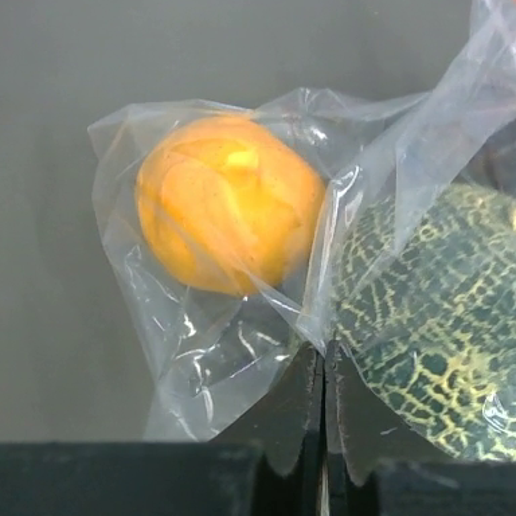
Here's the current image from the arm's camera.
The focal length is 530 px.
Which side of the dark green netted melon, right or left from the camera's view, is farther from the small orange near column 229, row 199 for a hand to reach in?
Right.
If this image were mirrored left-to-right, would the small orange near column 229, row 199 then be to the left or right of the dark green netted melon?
Right.
